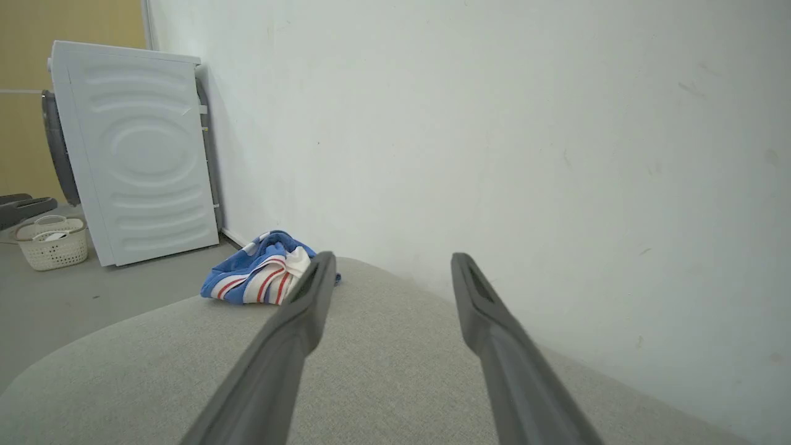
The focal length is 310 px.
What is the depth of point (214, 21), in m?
1.228
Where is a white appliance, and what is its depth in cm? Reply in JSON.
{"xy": [142, 155], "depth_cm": 129.6}
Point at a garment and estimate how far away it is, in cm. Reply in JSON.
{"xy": [260, 271], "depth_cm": 42.9}
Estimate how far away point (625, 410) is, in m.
0.297
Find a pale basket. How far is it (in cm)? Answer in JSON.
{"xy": [53, 244], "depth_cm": 134.2}
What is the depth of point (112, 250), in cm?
131.6
